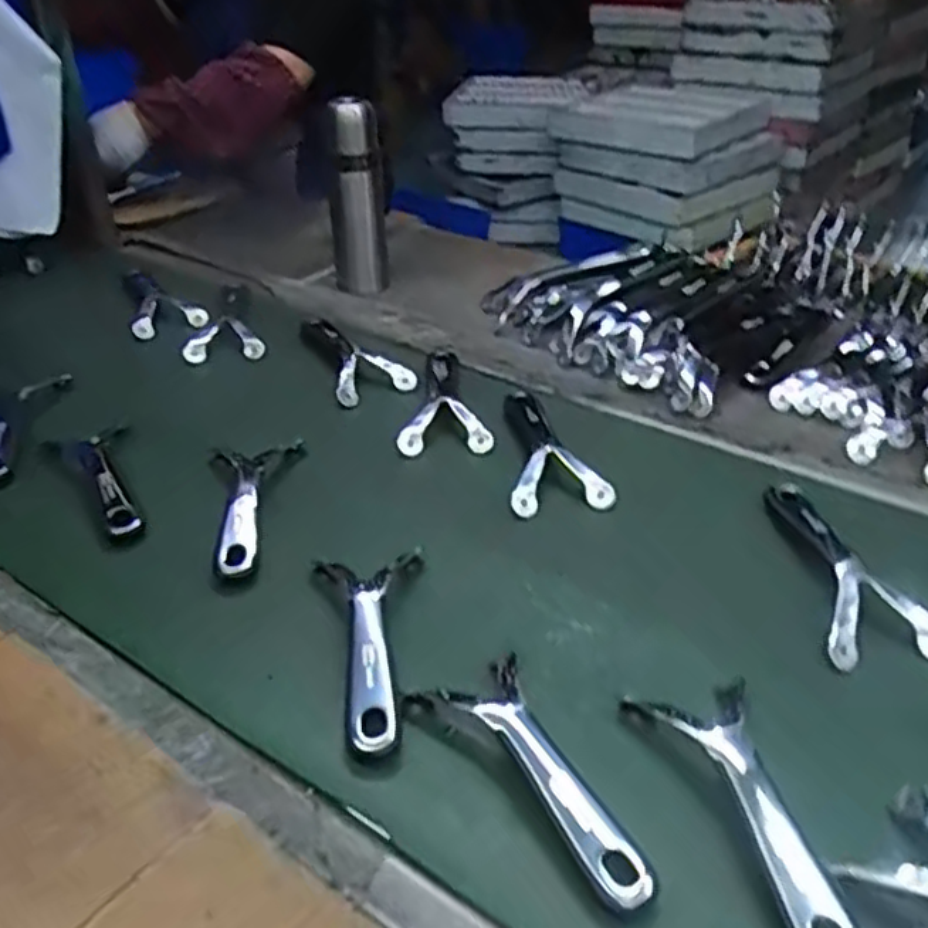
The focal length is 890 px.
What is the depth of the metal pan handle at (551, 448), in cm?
82.7
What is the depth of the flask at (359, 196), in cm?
110.2
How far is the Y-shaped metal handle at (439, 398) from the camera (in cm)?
90.9
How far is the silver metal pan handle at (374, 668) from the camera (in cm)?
61.9
